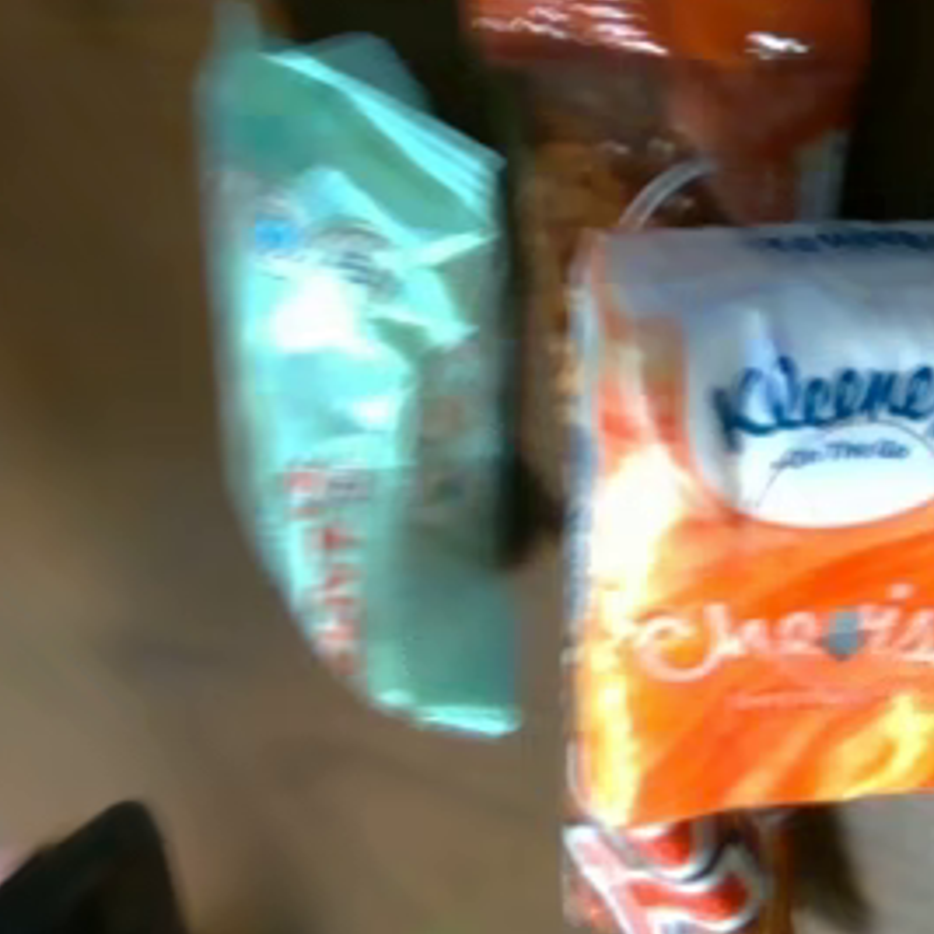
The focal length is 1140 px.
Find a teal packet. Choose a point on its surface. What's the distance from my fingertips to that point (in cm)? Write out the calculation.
Where the fingertips would meet: at (578, 877), depth ≈ 9.5 cm
Teal packet: at (355, 250), depth ≈ 15.2 cm
Forward = object depth - fingertip depth = 15.2 - 9.5 = 5.7 cm
Right of the fingertips ≈ -3.0 cm
Down from the fingertips ≈ -6.3 cm
Distance = √(forward² + right² + down²) = √(5.7² + (-3.0)² + (-6.3)²) = 9.0 cm
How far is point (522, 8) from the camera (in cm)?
14.3
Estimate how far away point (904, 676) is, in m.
0.133
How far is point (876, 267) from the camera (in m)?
0.117
